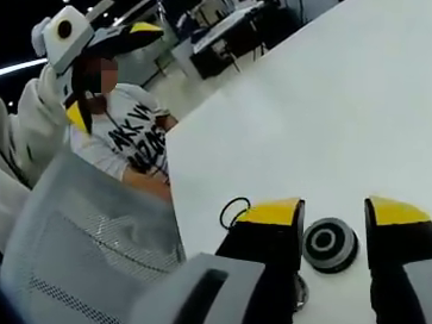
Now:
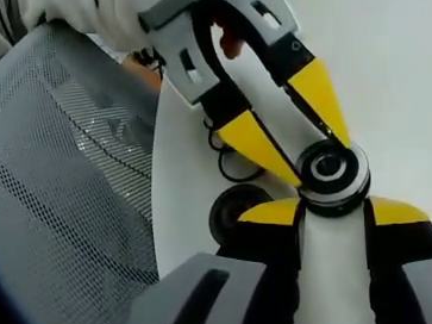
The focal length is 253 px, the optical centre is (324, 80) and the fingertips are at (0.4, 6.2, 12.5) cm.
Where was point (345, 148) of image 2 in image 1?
[334, 224]
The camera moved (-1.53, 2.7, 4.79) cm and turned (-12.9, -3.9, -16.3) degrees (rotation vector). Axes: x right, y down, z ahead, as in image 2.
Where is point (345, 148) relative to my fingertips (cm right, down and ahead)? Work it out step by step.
In image 1: (334, 224)
Lens distortion: too large to triangulate
Estimated depth: about 13.1 cm
Right of the camera = (x - centre x) * depth / focal length = (345 - 324) * 13.1 / 253 = 1.1 cm
Down from the camera = (y - centre y) * depth / focal length = (148 - 80) * 13.1 / 253 = 3.5 cm
From the fingertips = (right, down, depth) - fingertips = (1.1, 3.5, 13.1) - (0.4, 6.2, 12.5) = (0.7, -2.7, 0.6) cm
Between the fingers? no
